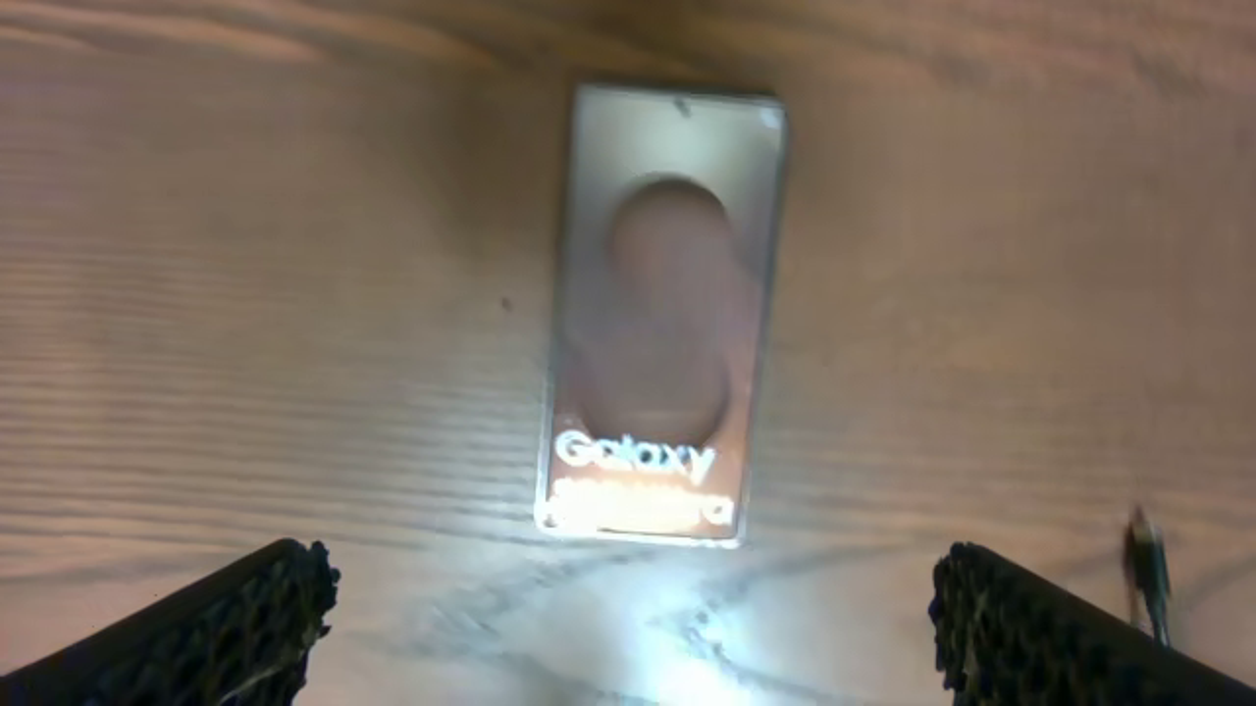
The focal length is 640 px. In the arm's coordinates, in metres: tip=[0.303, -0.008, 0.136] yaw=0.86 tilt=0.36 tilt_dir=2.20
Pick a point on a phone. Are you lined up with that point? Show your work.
Phone: pixel (678, 150)
Going straight down, the gripper lands at: (598, 402)
Gap right in the picture ≈ 0.027 m
Gap up in the picture ≈ 0.091 m
Picture right, in the arm's axes = (cos(yaw), sin(yaw)) = (cos(0.86), sin(0.86)) = (0.652, 0.758)
Picture up, in the arm's axes = (-sin(yaw), cos(yaw)) = (-0.758, 0.652)
Move = gap right · picture right + gap up · picture up = 0.027 · (0.652, 0.758) + 0.091 · (-0.758, 0.652) = (-0.051, 0.080) m
Target = tip + move = (0.303, -0.008) + (-0.051, 0.080) = (0.252, 0.072) m
Distance to move = √((-0.051)² + 0.080²) = 0.095 m
Lined up (within 0.02 m)? 0.095 ≥ 0.02, so no
